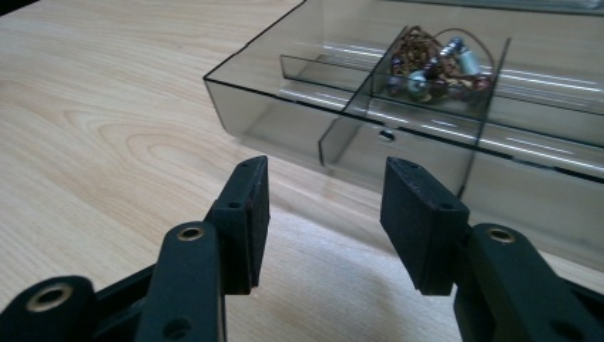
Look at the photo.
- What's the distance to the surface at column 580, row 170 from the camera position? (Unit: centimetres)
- About 14.0 cm.
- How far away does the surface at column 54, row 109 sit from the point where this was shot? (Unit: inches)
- Roughly 9.3 in from the viewpoint.
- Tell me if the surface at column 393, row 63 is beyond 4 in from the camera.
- yes
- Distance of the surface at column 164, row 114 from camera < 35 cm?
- yes
